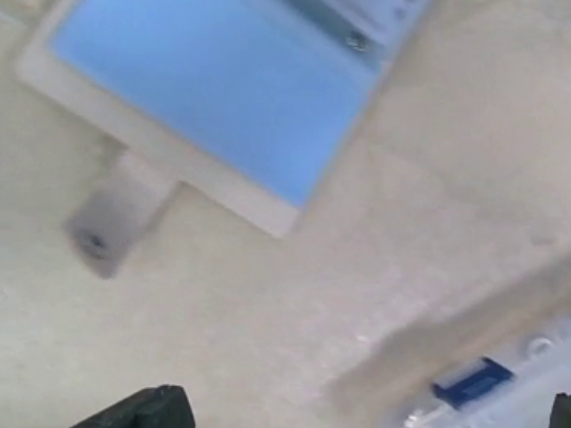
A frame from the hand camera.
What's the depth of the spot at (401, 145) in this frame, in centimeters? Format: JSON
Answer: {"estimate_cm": 28.3}
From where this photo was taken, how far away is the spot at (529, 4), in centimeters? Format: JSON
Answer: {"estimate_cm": 29.0}
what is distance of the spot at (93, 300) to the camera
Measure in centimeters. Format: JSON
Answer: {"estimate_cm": 26.2}
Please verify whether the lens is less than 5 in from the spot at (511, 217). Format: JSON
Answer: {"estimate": false}
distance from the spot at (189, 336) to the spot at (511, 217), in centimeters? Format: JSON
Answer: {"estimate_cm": 14.3}
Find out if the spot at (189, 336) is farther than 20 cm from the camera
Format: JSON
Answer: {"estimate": true}
